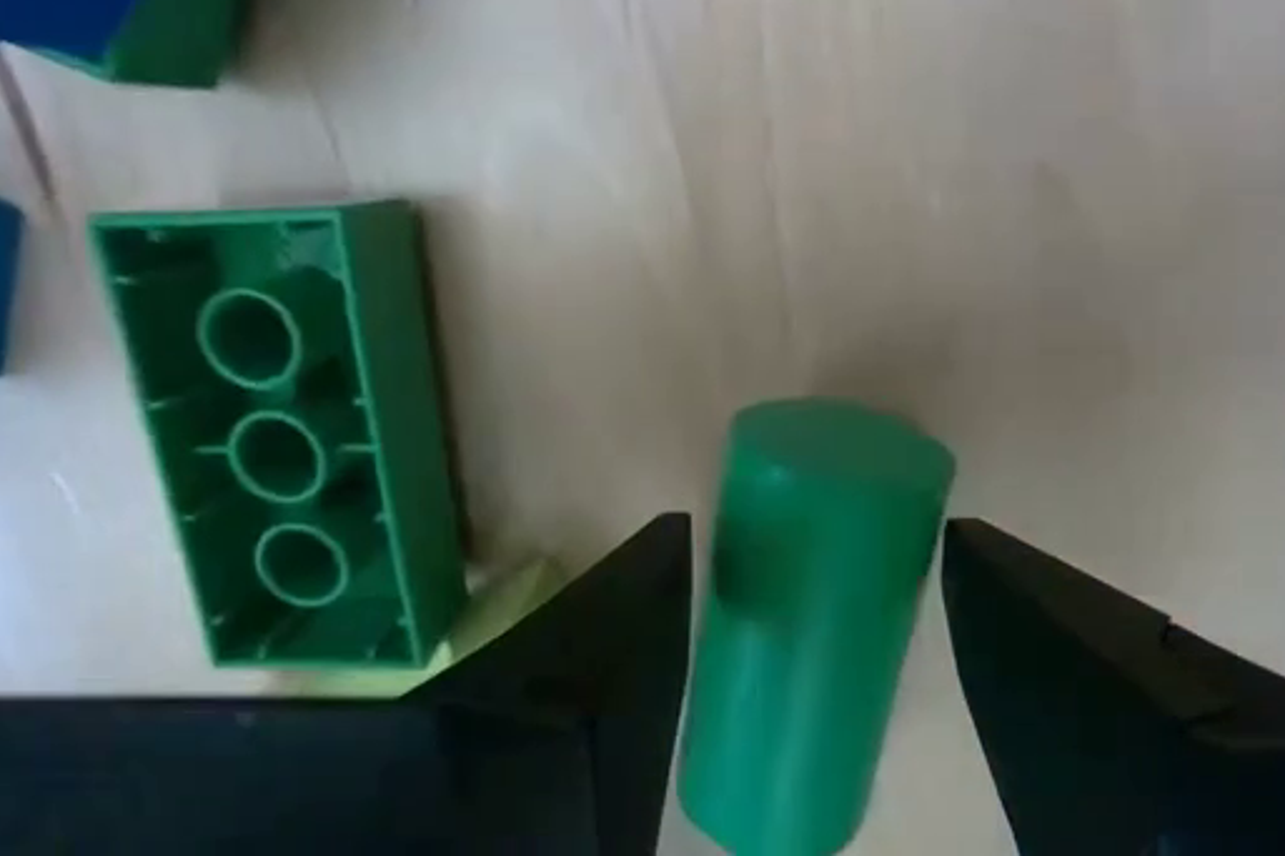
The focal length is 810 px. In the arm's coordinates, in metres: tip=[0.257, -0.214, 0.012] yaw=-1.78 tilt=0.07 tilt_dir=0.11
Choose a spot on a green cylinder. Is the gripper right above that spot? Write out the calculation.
Green cylinder: at (835, 481)
Where the gripper would land: (798, 555)
Offset right in the image ≈ 0.003 m
Offset up in the image ≈ 0.014 m
Image right, in the arm's axes = (cos(yaw), sin(yaw)) = (cos(-1.78), sin(-1.78)) = (-0.208, -0.978)
Image up, in the arm's axes = (-sin(yaw), cos(yaw)) = (0.978, -0.208)
Move = offset right × image right + offset up × image up = 0.003 × (-0.208, -0.978) + 0.014 × (0.978, -0.208) = (0.013, -0.006) m
New position = tip + move = (0.257, -0.214) + (0.013, -0.006) = (0.270, -0.220) m
Length of the move = √(0.013² + (-0.006)²) = 0.014 m
Lined up (within 0.02 m)? 0.014 < 0.02, so yes
